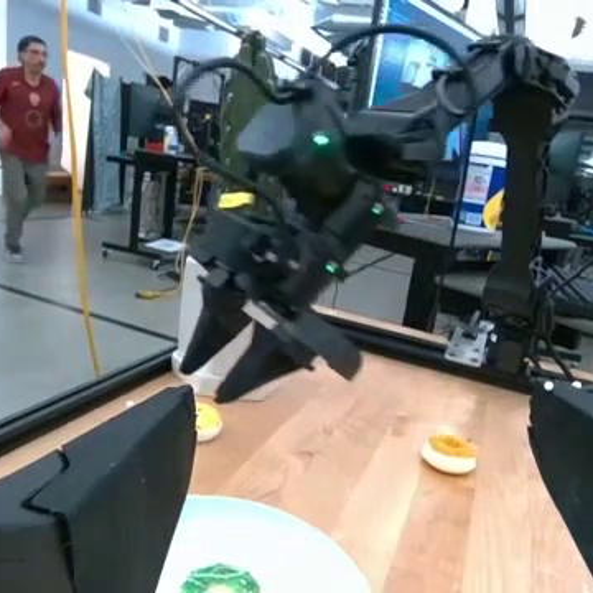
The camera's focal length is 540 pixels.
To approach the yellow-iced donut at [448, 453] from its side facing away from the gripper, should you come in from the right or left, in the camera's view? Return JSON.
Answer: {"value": "right"}
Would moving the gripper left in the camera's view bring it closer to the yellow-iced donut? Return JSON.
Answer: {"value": "no"}
